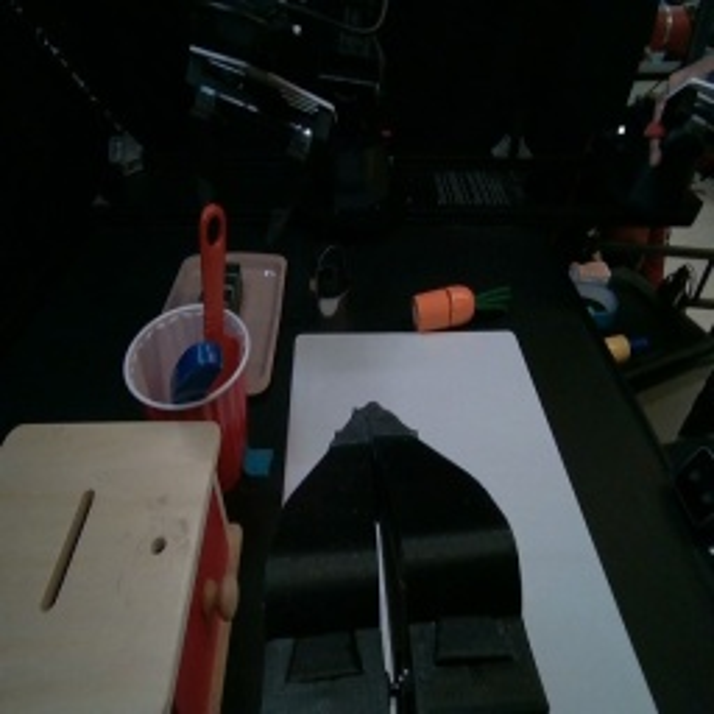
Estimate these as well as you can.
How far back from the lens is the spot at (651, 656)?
28.4 centimetres, roughly.
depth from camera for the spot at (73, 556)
I'd estimate 21.6 centimetres.
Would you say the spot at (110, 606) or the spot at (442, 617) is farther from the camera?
The spot at (110, 606), by depth.
